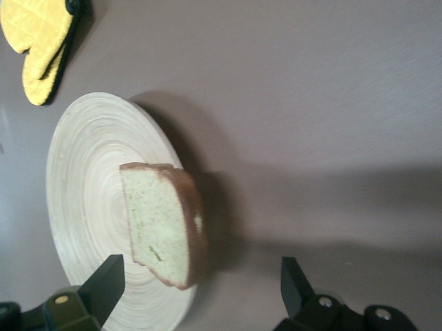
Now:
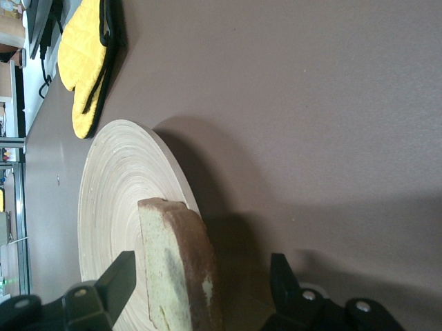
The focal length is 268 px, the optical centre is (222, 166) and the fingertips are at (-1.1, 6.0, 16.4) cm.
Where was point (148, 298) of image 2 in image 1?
[133, 244]
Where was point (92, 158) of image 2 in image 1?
[64, 126]
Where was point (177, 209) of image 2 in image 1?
[170, 168]
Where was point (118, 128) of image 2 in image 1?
[96, 100]
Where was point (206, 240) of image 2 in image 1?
[195, 189]
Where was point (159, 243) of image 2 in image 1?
[151, 195]
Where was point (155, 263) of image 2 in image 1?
[145, 213]
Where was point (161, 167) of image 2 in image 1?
[144, 136]
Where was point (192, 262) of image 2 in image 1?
[188, 204]
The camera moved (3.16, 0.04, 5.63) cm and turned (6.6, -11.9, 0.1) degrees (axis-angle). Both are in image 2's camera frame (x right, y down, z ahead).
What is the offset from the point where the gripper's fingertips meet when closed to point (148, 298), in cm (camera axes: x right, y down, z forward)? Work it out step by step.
Same point in image 1: (133, 244)
Lens distortion: small
Without the rotation = (133, 244) rotated by (-6.6, 11.9, -0.1) degrees = (190, 274)
Disparity in x = 190 - 148 = 42 px
Pixels from centre = 190 - 222 = -32 px
Depth = (focal length × move right - pixels from centre × move ahead) / disparity = (268 × 3.16 - (-32) × 5.63) / 42 = (846.88 - (-180.16)) / 42 = 1027.04 / 42 = 24.5 cm
Right of the camera = (x - centre x) × depth / focal length = (148 - 222) × 24.5 / 268 = -6.8 cm
Down from the camera = (y - centre y) × depth / focal length = (298 - 166) × 24.5 / 268 = 12.1 cm
Offset = (right, down, depth) - fingertips = (-6.8, 12.1, 24.5) - (-1.1, 6.0, 16.4) = (-5.7, 6.1, 8.1) cm
Would the fingertips close on that exact spot? no
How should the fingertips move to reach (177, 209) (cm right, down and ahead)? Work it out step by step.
Same point in image 1: (170, 168)
Lens distortion: small
Without the rotation = (170, 168) rotated by (-6.6, 11.9, -0.1) degrees = (226, 199)
Disparity in x = 226 - 177 = 49 px
Pixels from centre = 226 - 222 = 4 px
Depth = (focal length × move right - pixels from centre × move ahead) / disparity = (268 × 3.16 - 4 × 5.63) / 49 = (846.88 - 22.52) / 49 = 824.36 / 49 = 16.8 cm
Right of the camera = (x - centre x) × depth / focal length = (177 - 222) × 16.8 / 268 = -2.8 cm
Down from the camera = (y - centre y) × depth / focal length = (209 - 166) × 16.8 / 268 = 2.7 cm
Offset = (right, down, depth) - fingertips = (-2.8, 2.7, 16.8) - (-1.1, 6.0, 16.4) = (-1.7, -3.3, 0.4) cm
Would the fingertips close on that exact spot? no
